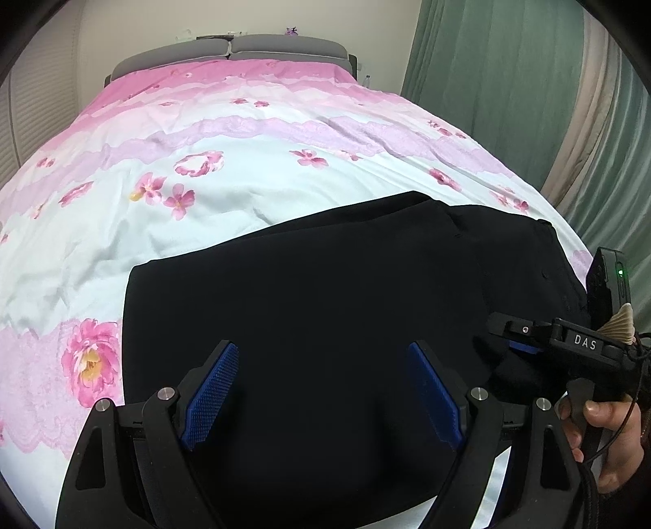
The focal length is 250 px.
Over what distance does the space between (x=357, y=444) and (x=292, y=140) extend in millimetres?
375

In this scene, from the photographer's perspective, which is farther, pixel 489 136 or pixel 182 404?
pixel 489 136

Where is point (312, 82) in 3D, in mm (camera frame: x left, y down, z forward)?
(37, -790, 791)

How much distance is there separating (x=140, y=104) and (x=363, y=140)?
0.827m

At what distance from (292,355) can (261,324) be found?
1.18 inches

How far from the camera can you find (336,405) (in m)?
0.140

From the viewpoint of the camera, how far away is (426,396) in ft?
0.291

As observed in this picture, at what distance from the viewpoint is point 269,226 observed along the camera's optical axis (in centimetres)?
22.6

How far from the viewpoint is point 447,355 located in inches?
6.58

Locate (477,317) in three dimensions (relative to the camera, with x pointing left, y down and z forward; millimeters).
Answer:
(-141, 38, 192)

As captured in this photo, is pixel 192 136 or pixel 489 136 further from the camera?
pixel 489 136

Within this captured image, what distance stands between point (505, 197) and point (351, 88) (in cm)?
81.3

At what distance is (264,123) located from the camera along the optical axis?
14.54 inches

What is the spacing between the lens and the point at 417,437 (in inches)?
5.15

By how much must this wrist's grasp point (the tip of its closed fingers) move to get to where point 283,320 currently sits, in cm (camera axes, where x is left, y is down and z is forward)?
(2.6, -0.4, 3.6)

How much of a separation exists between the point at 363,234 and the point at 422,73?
2.171 meters

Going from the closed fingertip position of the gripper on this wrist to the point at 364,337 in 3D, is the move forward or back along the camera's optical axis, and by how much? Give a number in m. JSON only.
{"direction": "forward", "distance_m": 0.038}

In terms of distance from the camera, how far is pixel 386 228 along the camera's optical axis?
0.727ft

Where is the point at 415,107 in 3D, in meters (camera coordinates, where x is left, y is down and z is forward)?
(-0.340, -0.612, 0.707)

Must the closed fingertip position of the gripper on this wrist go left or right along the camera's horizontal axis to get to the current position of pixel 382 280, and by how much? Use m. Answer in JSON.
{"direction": "right", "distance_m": 0.048}

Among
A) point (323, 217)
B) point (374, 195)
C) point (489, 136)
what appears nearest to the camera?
point (323, 217)

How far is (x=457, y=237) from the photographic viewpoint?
0.753 ft

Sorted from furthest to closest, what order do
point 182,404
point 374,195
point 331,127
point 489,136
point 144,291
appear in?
1. point 489,136
2. point 331,127
3. point 374,195
4. point 144,291
5. point 182,404

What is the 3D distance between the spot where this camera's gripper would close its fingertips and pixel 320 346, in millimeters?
33

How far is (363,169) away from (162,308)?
295 millimetres

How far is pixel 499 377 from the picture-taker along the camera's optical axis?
0.540 ft

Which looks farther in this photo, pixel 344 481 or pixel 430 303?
pixel 430 303
